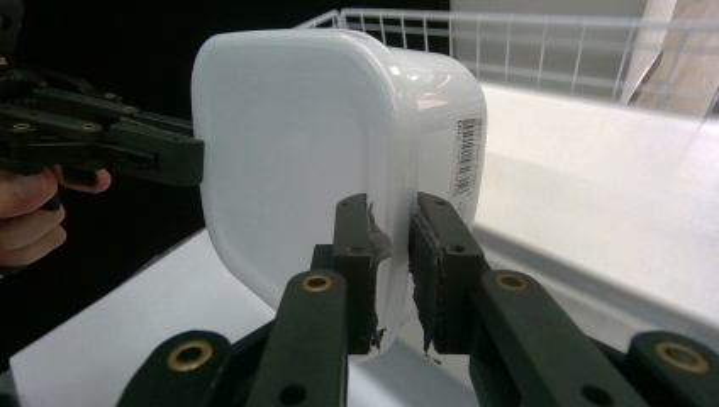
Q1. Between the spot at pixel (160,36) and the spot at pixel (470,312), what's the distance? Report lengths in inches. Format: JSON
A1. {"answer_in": 30.2}

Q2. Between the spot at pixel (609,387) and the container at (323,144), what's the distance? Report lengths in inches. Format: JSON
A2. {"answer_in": 4.4}

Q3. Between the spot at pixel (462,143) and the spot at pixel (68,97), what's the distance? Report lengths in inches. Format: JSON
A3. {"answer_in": 8.4}

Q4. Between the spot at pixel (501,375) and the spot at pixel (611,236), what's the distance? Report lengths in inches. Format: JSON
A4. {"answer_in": 5.3}

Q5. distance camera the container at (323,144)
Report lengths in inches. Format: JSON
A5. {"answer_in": 5.5}

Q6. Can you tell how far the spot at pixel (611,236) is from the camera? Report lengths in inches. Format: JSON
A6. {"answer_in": 6.5}

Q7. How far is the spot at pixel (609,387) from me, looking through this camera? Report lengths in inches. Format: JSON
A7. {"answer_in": 1.8}

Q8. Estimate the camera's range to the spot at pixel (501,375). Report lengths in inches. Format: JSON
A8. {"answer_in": 2.6}

